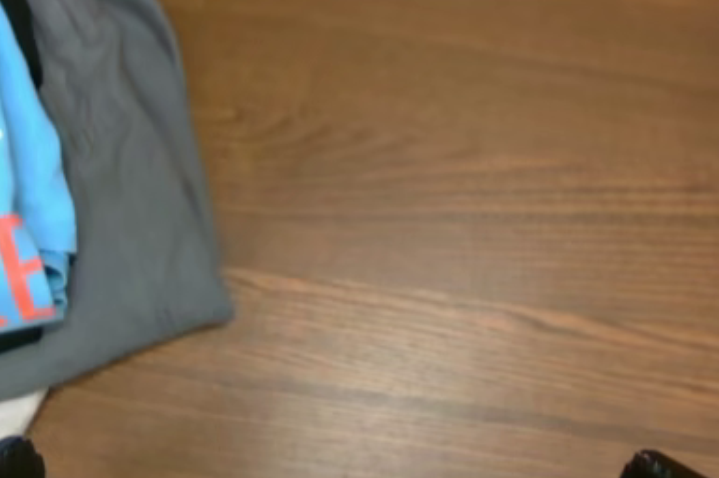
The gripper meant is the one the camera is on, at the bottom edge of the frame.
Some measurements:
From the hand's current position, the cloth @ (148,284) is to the left.
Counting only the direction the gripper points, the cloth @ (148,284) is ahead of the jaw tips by 9.3 in.
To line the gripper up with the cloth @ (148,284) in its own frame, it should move 4.2 in to the left and 3.8 in down.
